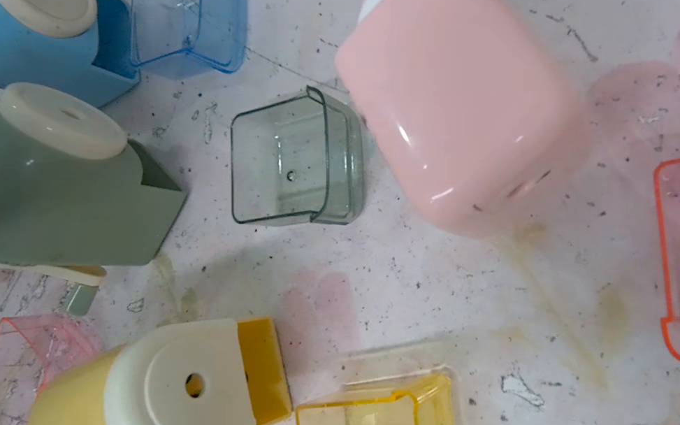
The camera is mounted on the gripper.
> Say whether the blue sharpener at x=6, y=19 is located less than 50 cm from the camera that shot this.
yep
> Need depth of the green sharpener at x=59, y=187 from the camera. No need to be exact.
24 cm, roughly.
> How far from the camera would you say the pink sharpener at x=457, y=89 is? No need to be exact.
Maybe 12 cm.
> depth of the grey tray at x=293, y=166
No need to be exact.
Roughly 26 cm from the viewpoint.
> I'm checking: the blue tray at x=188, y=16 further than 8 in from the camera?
yep
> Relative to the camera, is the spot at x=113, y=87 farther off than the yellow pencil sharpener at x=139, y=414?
yep
